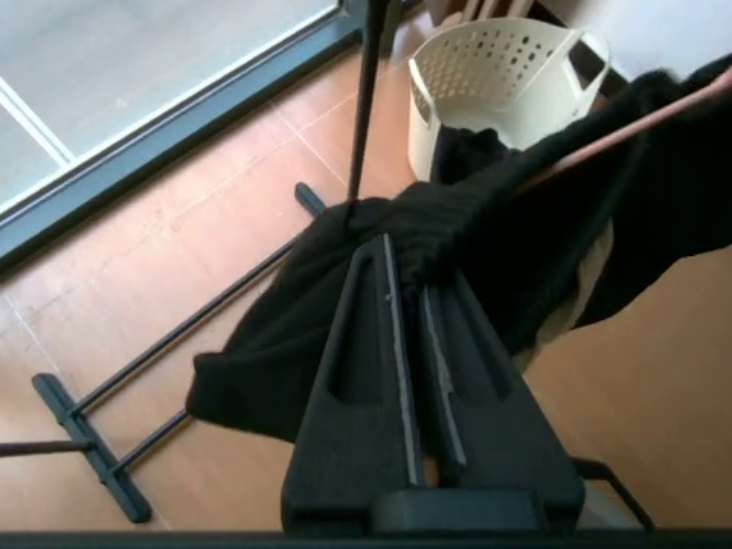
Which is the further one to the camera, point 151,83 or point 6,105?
point 151,83

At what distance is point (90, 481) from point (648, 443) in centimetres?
128.8

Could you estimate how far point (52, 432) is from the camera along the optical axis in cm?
107.4

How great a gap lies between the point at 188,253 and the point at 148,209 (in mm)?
161

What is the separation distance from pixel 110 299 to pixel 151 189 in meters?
0.30

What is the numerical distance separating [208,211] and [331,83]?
52.4 cm

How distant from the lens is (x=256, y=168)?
132.3 cm

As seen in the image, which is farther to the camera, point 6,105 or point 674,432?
point 674,432

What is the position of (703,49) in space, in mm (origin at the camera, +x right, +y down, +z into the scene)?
(854, -570, 1248)

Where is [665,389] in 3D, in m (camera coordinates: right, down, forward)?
(0.760, 0.292, 1.252)

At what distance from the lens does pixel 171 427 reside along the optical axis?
1.09 meters

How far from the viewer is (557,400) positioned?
1.22 m

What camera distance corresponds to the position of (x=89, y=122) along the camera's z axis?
3.805 ft

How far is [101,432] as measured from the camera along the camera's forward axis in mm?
1087

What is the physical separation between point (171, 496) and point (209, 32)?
1074mm

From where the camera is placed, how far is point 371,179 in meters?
1.35

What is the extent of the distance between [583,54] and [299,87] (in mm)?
843

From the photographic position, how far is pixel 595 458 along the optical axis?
118.5cm

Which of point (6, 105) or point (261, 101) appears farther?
point (261, 101)

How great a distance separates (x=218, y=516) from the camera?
1053 millimetres

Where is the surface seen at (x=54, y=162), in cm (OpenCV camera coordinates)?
(-74.3, -26.8, 117.7)
